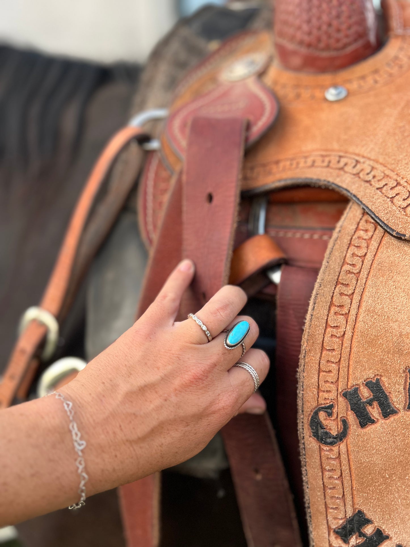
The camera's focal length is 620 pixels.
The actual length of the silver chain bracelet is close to 5.8 centimetres.
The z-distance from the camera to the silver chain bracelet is 31.9 centimetres.
